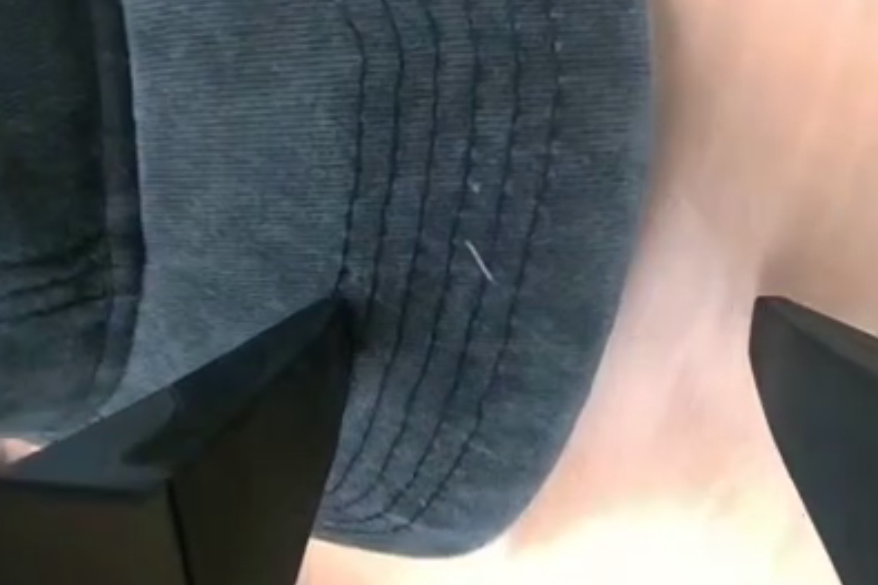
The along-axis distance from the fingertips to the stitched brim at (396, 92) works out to 0.9 cm.
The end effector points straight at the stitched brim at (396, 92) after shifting 2.4 cm to the left and 3.5 cm up.
